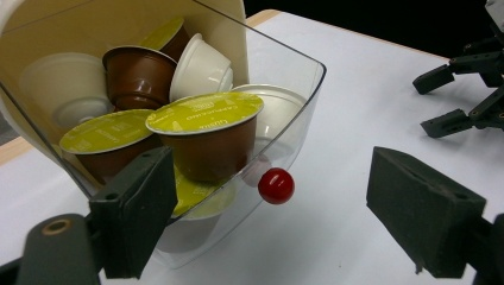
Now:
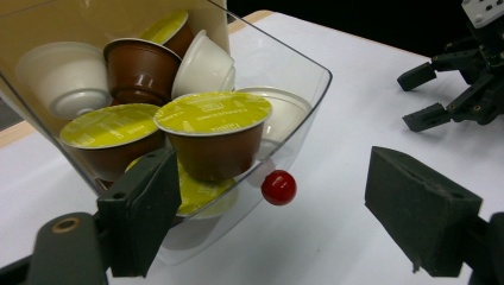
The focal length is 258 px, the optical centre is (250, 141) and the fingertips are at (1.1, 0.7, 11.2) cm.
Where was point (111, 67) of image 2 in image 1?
[109, 75]
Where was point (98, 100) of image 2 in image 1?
[98, 108]
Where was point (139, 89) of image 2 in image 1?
[138, 95]
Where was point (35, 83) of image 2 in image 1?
[37, 94]
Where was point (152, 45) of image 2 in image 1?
[148, 51]
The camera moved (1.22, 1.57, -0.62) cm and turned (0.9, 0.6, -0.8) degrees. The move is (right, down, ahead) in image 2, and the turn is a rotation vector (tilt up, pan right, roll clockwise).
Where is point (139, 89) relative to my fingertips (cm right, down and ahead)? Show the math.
In image 1: (138, 95)
Lens distortion: small
With the camera's turn undone = (138, 95) rotated by (-0.9, -0.6, 0.8) degrees = (136, 97)
Parallax in y = 97 − 89 = 8 px, too small to triangulate
Depth by eye ≈ 15.8 cm
Right of the camera = (x − centre x) × depth ÷ focal length = (139 − 250) × 15.8 ÷ 258 = -6.8 cm
Down from the camera = (y − centre y) × depth ÷ focal length = (89 − 141) × 15.8 ÷ 258 = -3.2 cm
From the fingertips = (right, down, depth) − fingertips = (-6.8, -3.2, 15.8) − (1.1, 0.7, 11.2) = (-7.9, -3.9, 4.6) cm
If I closed now, would that point be between the fingertips? no
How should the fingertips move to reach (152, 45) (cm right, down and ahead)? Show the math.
In image 1: (148, 51)
Lens distortion: small
With the camera's turn undone = (148, 51) rotated by (-0.9, -0.6, 0.8) degrees = (147, 54)
Parallax in y = 54 − 45 = 9 px, too small to triangulate
Depth by eye ≈ 15.9 cm
Right of the camera = (x − centre x) × depth ÷ focal length = (152 − 250) × 15.9 ÷ 258 = -6.0 cm
Down from the camera = (y − centre y) × depth ÷ focal length = (45 − 141) × 15.9 ÷ 258 = -5.9 cm
From the fingertips = (right, down, depth) − fingertips = (-6.0, -5.9, 15.9) − (1.1, 0.7, 11.2) = (-7.1, -6.6, 4.7) cm
If I closed now, would that point be between the fingertips? no
